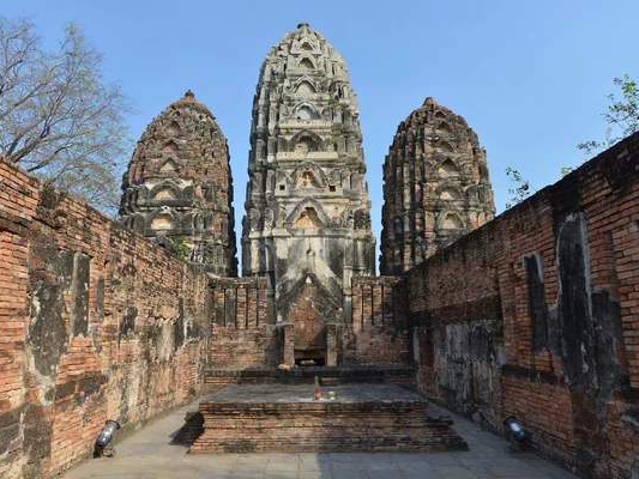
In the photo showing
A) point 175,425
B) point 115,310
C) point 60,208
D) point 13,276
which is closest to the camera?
point 13,276

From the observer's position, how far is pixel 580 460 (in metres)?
6.25

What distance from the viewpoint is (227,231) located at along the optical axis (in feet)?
86.7

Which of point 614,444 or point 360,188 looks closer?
point 614,444

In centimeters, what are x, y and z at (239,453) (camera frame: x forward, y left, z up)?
(780, 112, -299)

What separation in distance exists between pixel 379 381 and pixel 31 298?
9.46 m

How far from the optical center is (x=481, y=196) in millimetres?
25938

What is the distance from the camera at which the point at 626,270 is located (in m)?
5.35

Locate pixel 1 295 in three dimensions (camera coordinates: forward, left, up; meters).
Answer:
(5.25, 3.01, -0.53)

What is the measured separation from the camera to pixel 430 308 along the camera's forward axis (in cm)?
1312

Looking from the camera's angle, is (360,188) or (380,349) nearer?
(380,349)

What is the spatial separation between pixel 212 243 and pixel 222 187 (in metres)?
3.18

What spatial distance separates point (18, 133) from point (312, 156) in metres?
10.5

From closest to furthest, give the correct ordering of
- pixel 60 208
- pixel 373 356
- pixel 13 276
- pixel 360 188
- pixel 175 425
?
1. pixel 13 276
2. pixel 60 208
3. pixel 175 425
4. pixel 373 356
5. pixel 360 188

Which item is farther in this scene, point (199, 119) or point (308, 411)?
point (199, 119)

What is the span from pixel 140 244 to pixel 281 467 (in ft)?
14.7

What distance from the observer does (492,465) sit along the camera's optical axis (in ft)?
23.1

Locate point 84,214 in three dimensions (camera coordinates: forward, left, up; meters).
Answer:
(7.20, 3.05, 0.32)

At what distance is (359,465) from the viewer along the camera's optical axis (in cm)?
717

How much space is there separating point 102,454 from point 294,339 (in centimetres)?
926

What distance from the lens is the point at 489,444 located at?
323 inches

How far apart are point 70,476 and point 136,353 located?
9.29 ft

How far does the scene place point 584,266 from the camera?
6.09 meters
